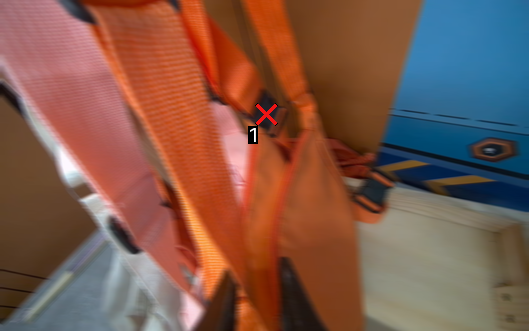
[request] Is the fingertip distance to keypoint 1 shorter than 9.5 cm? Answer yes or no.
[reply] No.
